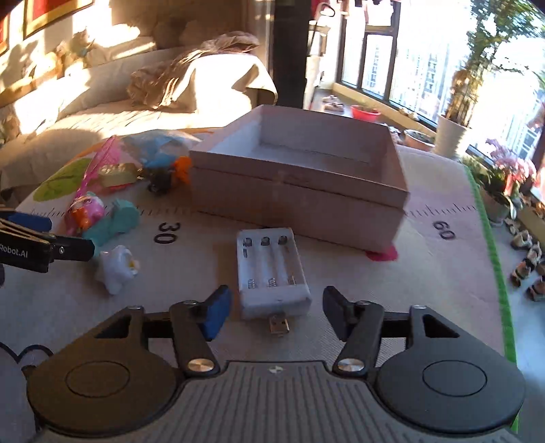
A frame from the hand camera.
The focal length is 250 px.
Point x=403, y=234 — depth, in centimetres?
24.4
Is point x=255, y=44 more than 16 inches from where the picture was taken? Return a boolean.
True
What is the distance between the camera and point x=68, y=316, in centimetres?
14.9
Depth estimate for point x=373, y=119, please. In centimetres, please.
243.3
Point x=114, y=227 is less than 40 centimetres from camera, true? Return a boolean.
True
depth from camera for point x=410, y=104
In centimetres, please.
235.9
